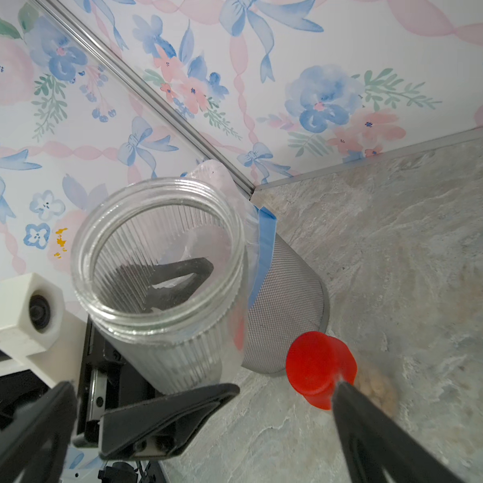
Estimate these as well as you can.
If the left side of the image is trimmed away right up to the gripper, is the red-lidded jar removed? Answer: no
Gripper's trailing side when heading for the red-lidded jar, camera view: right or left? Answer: left
